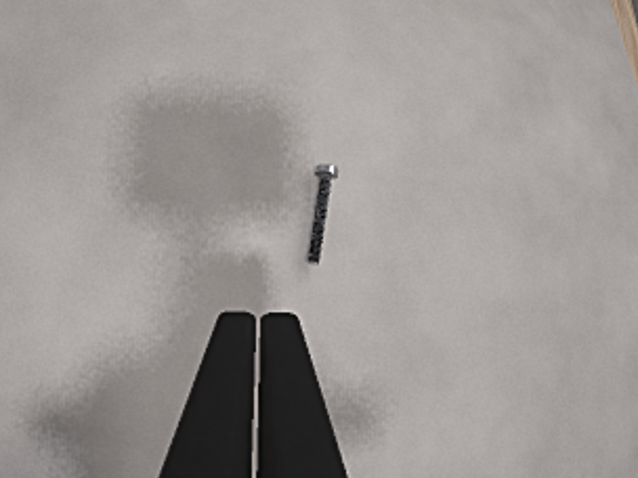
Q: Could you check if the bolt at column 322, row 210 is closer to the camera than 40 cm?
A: yes
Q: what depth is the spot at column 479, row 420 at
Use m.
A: 0.172
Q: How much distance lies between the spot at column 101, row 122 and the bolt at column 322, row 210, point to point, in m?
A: 0.078
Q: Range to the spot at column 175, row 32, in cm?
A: 17.0
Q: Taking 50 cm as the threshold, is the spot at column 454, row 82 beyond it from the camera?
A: no
